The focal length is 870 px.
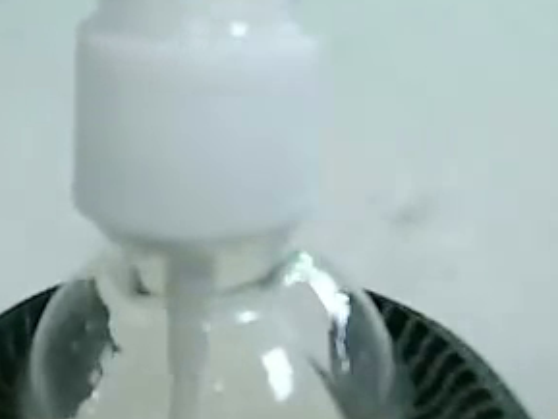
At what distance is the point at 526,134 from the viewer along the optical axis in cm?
30.6

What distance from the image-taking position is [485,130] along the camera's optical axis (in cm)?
30.9

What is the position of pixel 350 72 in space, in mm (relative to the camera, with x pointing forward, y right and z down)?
(342, 28, -54)

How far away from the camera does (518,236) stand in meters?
0.262

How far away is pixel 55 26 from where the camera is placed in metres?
0.374

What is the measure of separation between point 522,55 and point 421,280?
14.6 cm

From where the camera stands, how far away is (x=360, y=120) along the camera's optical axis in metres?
0.313

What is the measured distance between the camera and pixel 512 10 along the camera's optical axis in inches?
15.21

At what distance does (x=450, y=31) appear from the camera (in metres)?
0.369

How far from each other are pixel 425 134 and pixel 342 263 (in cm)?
7.6

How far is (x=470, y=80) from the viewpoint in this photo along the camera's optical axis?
337mm

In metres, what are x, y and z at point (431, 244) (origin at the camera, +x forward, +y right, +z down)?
(0.259, 0.045, 0.010)

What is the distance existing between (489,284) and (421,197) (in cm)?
4.2

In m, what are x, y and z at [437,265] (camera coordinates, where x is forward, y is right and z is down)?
(0.252, 0.045, 0.016)

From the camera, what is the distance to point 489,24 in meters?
0.376

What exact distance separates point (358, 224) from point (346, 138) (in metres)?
0.049
